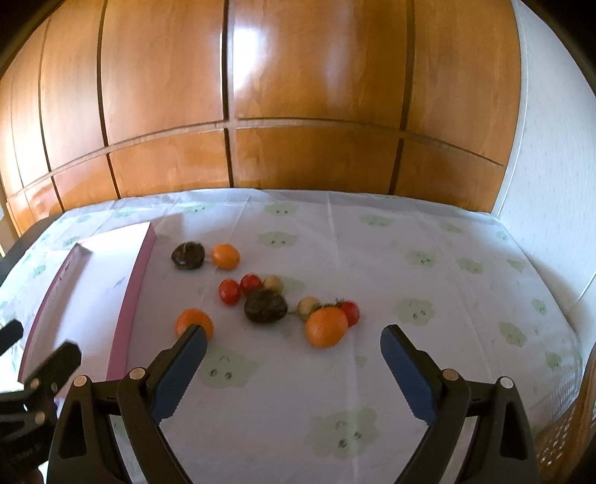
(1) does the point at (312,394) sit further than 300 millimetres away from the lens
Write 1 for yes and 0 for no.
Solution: 0
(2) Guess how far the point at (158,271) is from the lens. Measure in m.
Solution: Close to 0.286 metres.
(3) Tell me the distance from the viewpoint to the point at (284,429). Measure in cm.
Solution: It's about 15.2 centimetres away.
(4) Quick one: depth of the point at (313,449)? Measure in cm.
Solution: The camera is 13.9 centimetres from the point at (313,449).
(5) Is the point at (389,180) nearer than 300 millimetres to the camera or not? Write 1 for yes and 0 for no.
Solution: 0
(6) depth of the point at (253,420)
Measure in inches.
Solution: About 6.2 inches from the camera.
